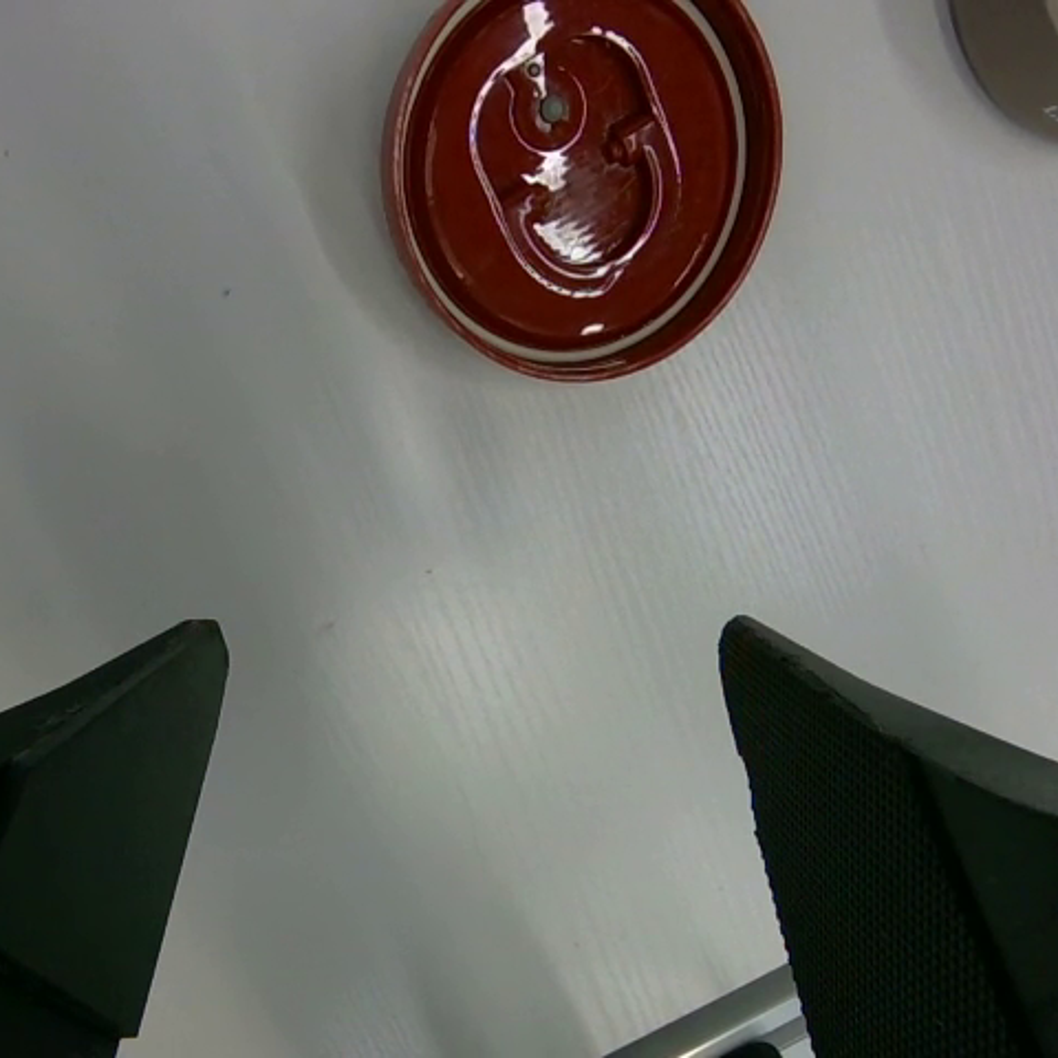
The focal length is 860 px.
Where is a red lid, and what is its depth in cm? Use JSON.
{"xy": [583, 148], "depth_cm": 24.4}
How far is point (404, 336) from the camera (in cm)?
26.5
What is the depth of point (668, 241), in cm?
25.6
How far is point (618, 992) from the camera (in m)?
0.312
